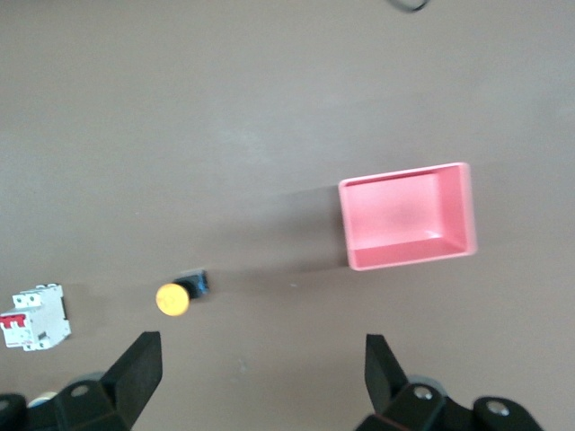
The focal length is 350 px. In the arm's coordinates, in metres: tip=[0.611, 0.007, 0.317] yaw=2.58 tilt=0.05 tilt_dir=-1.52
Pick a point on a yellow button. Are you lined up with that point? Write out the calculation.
Yellow button: at (172, 298)
Spot straight below the gripper: (286, 243)
Error right in the image ~ -0.133 m
Error up in the image ~ -0.054 m
Image right, in the arm's axes = (cos(yaw), sin(yaw)) = (cos(2.58), sin(2.58)) = (-0.846, 0.533)
Image up, in the arm's axes = (-sin(yaw), cos(yaw)) = (-0.533, -0.846)
Move = error right * image right + error up * image up = -0.133 * (-0.846, 0.533) + (-0.054) * (-0.533, -0.846) = (0.141, -0.025) m
Target = tip + move = (0.611, 0.007) + (0.141, -0.025) = (0.752, -0.018) m
Length of the move = sqrt(0.141**2 + (-0.025)**2) = 0.143 m
Lined up (within 0.02 m)? 0.143 >= 0.02, so no
